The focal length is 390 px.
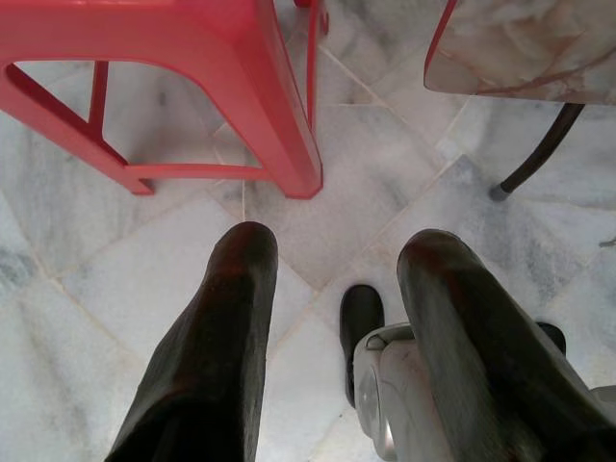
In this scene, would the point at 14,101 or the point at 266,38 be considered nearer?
the point at 266,38

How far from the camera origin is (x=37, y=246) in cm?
69.0

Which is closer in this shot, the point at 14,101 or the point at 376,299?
the point at 14,101

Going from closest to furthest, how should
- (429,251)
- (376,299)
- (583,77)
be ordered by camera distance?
(429,251), (583,77), (376,299)

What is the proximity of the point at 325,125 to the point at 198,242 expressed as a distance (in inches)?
11.76

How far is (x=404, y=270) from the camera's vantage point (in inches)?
3.99

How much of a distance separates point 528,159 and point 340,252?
1.035 feet

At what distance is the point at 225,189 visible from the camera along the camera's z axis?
676 mm

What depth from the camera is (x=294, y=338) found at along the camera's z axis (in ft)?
2.12

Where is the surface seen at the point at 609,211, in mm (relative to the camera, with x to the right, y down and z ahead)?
(498, -34, 638)

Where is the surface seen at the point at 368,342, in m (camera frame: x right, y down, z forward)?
(0.065, 0.123, 0.433)

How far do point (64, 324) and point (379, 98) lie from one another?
2.218 ft

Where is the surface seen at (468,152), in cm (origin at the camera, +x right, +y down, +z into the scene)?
(27.0, -13.4, 66.0)

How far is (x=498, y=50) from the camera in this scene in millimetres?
323

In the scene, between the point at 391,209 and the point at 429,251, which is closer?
the point at 429,251

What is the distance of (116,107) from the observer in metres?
0.70

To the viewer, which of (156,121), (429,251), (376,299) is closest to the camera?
(429,251)

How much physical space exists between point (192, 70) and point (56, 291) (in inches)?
23.39

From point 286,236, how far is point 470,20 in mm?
439

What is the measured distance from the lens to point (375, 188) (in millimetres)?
662

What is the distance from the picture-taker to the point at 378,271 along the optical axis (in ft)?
2.13

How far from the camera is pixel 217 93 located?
0.994 ft

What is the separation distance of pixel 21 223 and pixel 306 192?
20.45 inches
